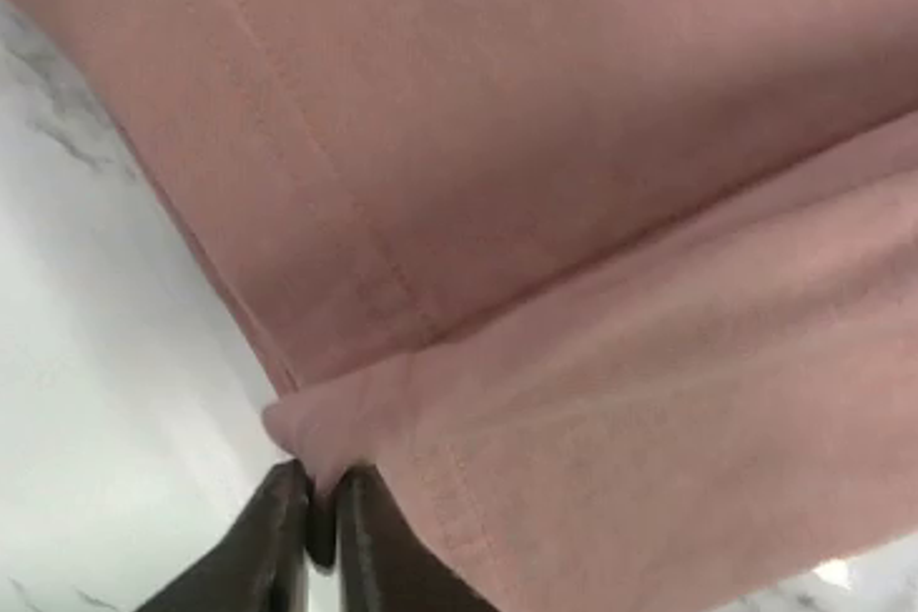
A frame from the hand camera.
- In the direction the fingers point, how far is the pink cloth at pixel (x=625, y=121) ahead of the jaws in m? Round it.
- Approx. 0.05 metres.
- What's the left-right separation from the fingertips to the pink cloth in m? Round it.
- Right by 0.05 metres.
